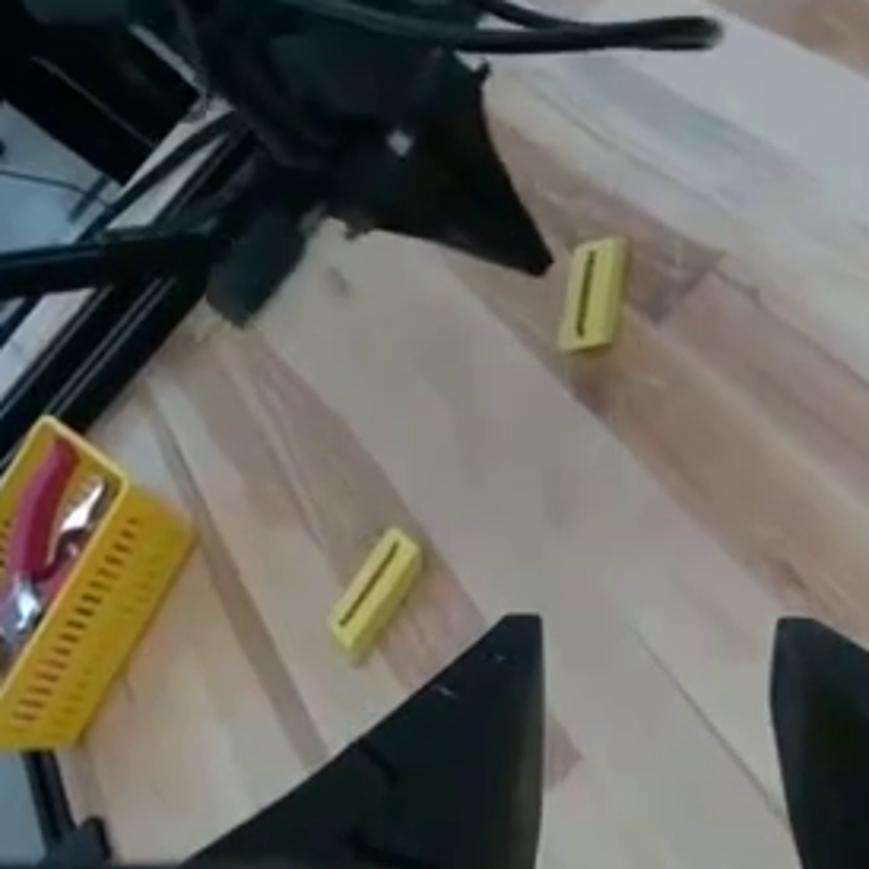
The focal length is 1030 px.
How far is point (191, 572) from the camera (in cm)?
53.0
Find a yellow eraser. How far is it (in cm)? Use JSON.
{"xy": [388, 572], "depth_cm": 44.0}
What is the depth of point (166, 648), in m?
0.516
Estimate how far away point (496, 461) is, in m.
0.447
